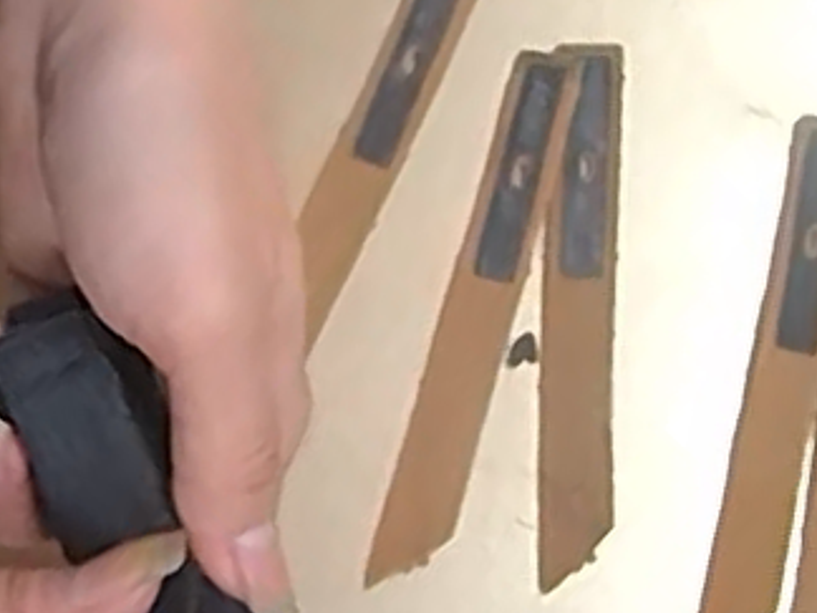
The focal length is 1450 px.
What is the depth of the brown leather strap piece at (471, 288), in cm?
33.9
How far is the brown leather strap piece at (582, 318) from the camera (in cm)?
33.9
